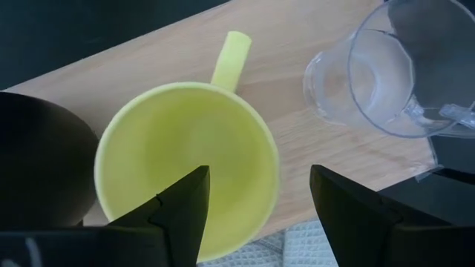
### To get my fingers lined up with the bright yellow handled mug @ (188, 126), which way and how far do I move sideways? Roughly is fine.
2 inches to the left

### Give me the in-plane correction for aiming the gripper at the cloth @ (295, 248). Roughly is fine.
2 inches to the right; 5 inches down

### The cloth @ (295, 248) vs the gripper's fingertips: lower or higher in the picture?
lower

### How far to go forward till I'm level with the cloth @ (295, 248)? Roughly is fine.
3 inches

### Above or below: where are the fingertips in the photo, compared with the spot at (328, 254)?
above

